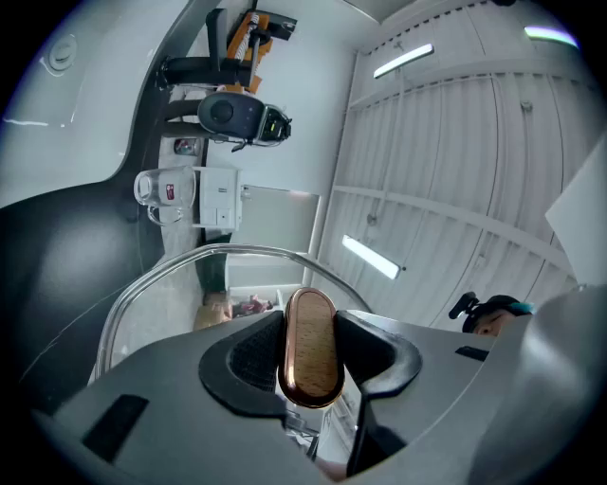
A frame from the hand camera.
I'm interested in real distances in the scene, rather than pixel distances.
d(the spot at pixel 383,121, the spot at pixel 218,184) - 3.02 m
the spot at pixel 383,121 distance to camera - 1.95 m
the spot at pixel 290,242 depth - 3.55 m
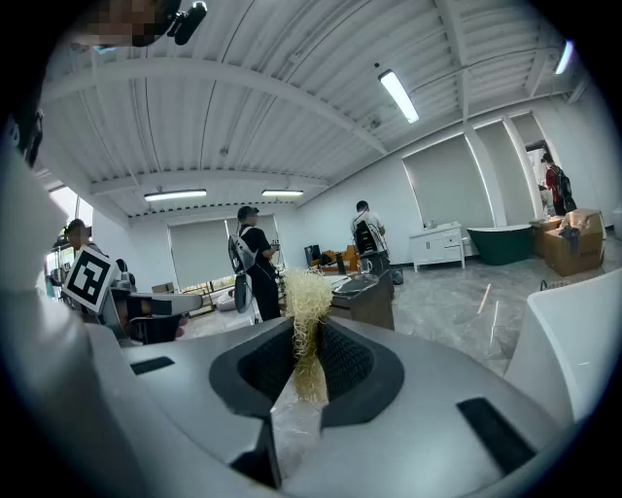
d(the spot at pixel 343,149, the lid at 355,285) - 3.10 m
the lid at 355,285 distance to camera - 0.84 m
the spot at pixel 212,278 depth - 3.90 m
